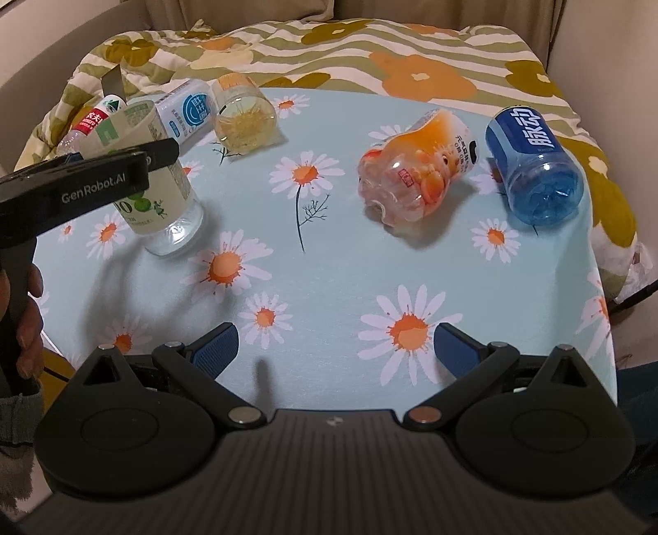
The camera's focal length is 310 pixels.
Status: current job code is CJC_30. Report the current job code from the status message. The current job code is CJC_30.
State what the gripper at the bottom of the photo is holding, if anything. Nothing
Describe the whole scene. Several empty-looking plastic bottles lie on a table with a light blue, daisy-patterned cover. A dark gripper with two blue-padded jaws reaches in from the bottom, and another black device held by a hand enters from the left. Behind the table is a fabric with a floral and striped pattern.
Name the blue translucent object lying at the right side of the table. A plastic bottle
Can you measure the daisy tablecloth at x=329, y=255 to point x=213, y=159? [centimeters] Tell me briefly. Just about 16.6 cm.
